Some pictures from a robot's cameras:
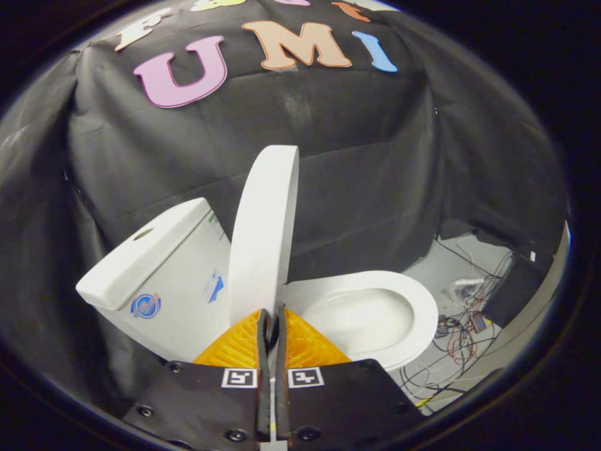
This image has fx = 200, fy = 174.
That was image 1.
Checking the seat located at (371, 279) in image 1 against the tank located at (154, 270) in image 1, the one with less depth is the tank.
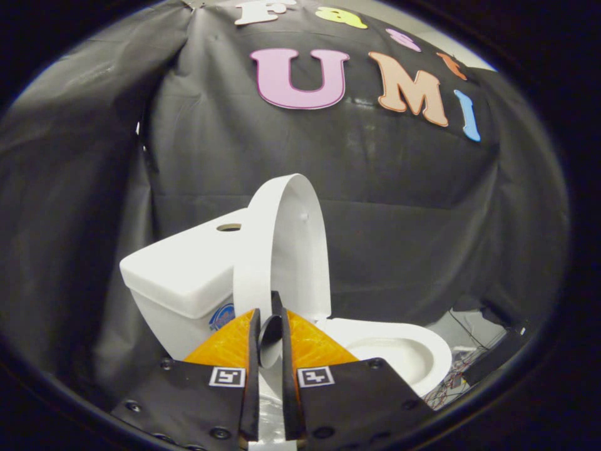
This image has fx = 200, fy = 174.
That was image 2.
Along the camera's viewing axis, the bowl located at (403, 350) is 37.8 cm out.
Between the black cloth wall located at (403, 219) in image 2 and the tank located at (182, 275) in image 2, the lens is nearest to the tank.
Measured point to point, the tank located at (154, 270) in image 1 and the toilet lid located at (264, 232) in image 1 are 21.1 cm apart.
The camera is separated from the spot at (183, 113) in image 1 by 45.5 cm.
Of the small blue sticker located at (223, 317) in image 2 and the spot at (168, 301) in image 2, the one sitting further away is the small blue sticker located at (223, 317) in image 2.
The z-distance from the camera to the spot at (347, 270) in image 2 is 68.9 cm.
